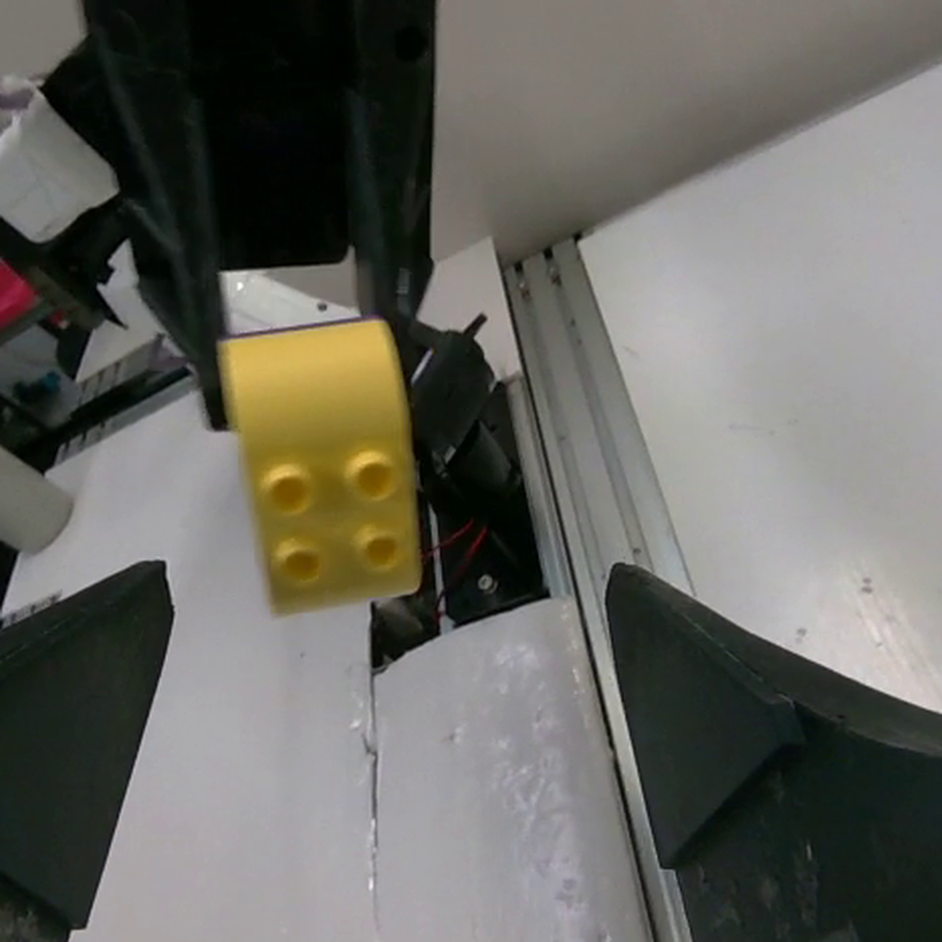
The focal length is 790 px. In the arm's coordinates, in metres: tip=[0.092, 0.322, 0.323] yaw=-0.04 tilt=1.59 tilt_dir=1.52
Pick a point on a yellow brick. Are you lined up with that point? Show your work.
Yellow brick: at (323, 471)
Spot straight below the gripper: (746, 921)
Error right in the picture: about -0.003 m
Error up in the picture: about 0.014 m
Picture right, in the arm's axes = (cos(yaw), sin(yaw)) = (cos(-0.04), sin(-0.04)) = (0.999, -0.040)
Picture up, in the arm's axes = (-sin(yaw), cos(yaw)) = (0.040, 0.999)
Move = error right * picture right + error up * picture up = -0.003 * (0.999, -0.040) + 0.014 * (0.040, 0.999) = (-0.002, 0.014) m
New position = tip + move = (0.092, 0.322) + (-0.002, 0.014) = (0.090, 0.336) m
Distance to move = sqrt((-0.002)^2 + 0.014^2) = 0.014 m
Lined up (within 0.02 m)? 0.014 < 0.02, so yes
